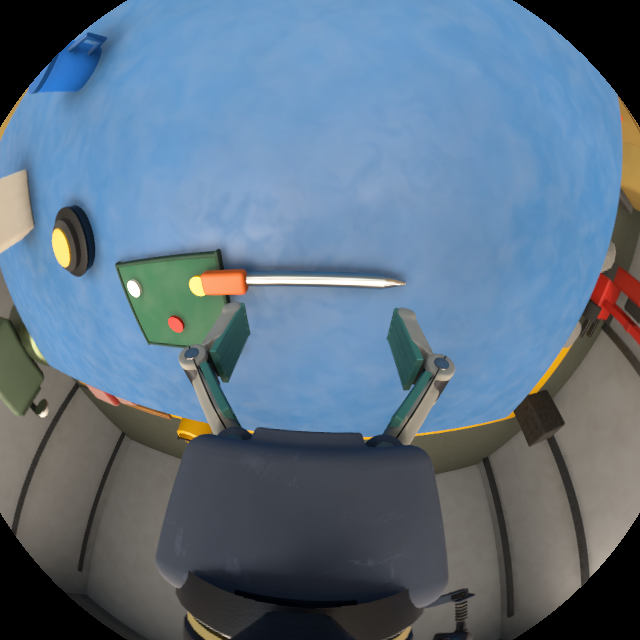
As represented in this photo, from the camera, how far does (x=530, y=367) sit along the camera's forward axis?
27.9 cm

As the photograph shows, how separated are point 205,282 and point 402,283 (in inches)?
7.08

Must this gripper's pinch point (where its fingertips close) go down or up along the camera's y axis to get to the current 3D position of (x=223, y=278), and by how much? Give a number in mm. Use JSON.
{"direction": "up", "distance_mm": 38}

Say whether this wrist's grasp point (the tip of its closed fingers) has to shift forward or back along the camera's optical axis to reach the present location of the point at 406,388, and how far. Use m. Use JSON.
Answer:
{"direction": "back", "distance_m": 0.029}

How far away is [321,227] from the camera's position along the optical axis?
0.177 meters

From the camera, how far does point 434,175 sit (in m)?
0.142

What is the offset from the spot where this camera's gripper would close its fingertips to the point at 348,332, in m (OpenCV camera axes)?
(0.032, 0.012, 0.105)

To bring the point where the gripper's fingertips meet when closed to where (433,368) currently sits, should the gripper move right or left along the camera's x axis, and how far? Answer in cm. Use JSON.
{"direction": "right", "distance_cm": 5.1}

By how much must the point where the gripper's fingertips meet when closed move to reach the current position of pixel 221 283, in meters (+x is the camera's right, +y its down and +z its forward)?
(-0.087, -0.035, 0.050)

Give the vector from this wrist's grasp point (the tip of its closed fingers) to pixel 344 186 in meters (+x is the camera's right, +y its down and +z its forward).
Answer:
(0.020, -0.107, 0.019)

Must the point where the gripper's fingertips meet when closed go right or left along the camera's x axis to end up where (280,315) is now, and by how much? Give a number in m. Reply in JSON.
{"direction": "left", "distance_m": 0.040}

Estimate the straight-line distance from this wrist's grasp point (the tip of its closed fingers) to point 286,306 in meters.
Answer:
0.095

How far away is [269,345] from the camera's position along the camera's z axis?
0.257m

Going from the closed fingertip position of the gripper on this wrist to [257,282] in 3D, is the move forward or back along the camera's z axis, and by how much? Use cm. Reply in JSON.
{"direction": "forward", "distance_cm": 5.7}

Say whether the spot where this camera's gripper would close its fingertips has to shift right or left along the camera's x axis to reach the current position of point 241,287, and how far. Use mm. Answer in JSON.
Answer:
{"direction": "left", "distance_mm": 68}

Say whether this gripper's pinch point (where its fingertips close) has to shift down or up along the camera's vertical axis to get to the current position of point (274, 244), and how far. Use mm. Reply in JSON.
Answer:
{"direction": "up", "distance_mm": 68}

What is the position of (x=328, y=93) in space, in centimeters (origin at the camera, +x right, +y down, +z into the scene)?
(0.6, -17.1, 10.8)

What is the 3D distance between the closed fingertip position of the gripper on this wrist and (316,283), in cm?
6.5
